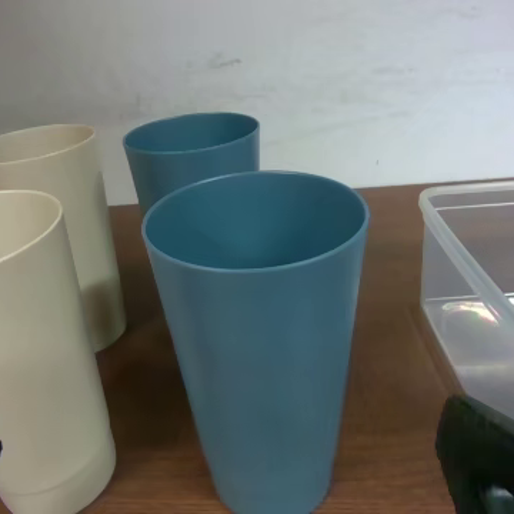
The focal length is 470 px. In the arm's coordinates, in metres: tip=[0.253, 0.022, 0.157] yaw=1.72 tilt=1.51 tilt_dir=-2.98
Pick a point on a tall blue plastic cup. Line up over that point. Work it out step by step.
Tall blue plastic cup: pixel (256, 234)
Spot straight below the gripper: below the picture
Offset right in the picture ≈ 0.015 m
Offset up in the picture ≈ 0.149 m
Picture right, in the arm's axes = (cos(yaw), sin(yaw)) = (cos(1.72), sin(1.72)) = (-0.149, 0.989)
Picture up, in the arm's axes = (-sin(yaw), cos(yaw)) = (-0.989, -0.149)
Move = offset right × picture right + offset up × picture up = 0.015 × (-0.149, 0.989) + 0.149 × (-0.989, -0.149) = (-0.150, -0.007) m
Goal = tip + move = (0.253, 0.022) + (-0.150, -0.007) = (0.103, 0.015) m
Distance to move = √((-0.150)² + (-0.007)²) = 0.150 m
Lined up before moving (within 0.02 m)? 0.150 ≥ 0.02, so no
